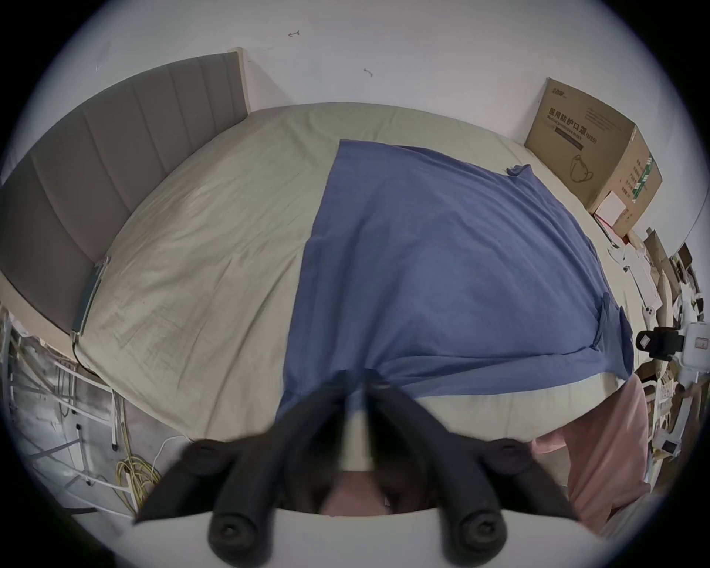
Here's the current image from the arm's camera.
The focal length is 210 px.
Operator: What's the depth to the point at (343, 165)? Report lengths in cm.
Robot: 34.5 cm
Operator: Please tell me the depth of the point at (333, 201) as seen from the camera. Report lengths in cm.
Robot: 28.3 cm
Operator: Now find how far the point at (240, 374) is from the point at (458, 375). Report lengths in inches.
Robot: 7.6 in
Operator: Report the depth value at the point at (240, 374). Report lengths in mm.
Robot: 154 mm
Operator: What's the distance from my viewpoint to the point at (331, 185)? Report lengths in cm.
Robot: 30.7 cm
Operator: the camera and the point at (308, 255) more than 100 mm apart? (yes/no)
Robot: yes
